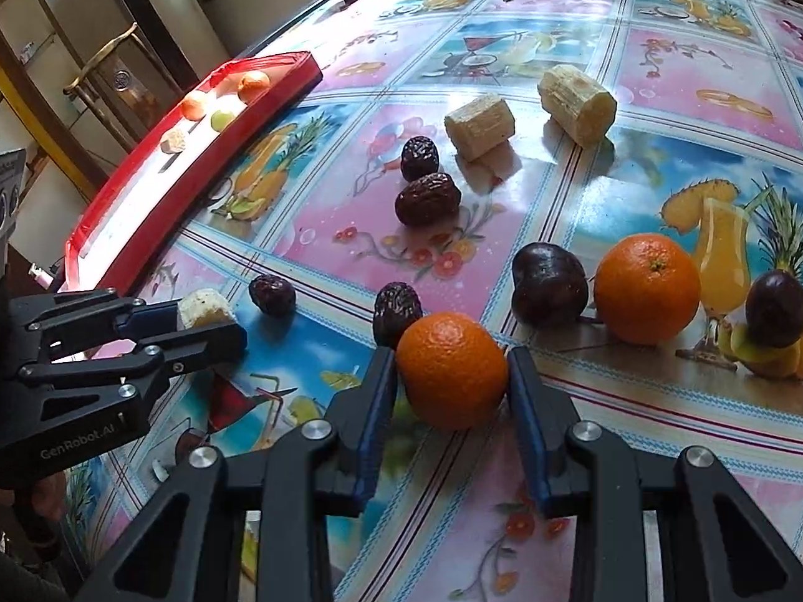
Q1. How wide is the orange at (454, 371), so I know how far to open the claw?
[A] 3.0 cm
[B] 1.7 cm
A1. A

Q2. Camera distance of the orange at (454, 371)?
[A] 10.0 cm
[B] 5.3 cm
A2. A

